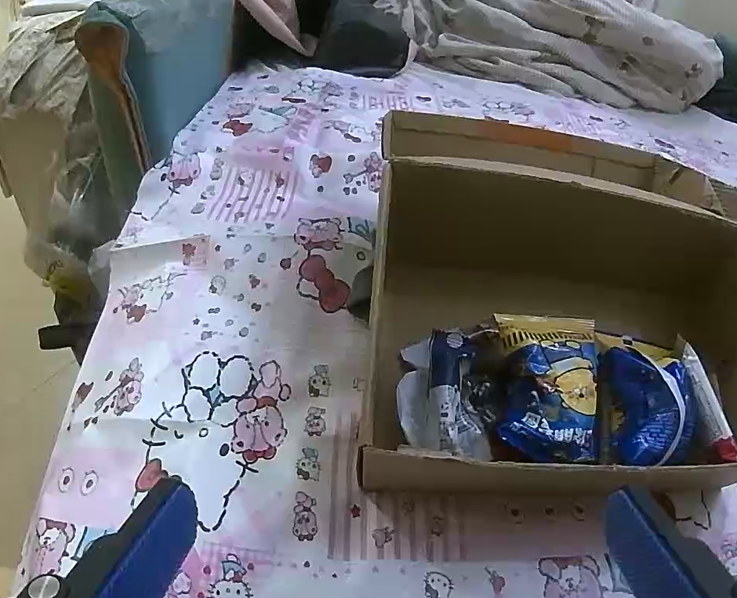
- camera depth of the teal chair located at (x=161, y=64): 18 inches.
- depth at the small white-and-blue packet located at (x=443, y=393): 11 inches.
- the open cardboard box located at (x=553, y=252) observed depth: 13 inches.
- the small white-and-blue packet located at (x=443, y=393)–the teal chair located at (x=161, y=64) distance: 18 inches.
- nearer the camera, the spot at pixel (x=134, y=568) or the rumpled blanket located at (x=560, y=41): The spot at pixel (x=134, y=568).
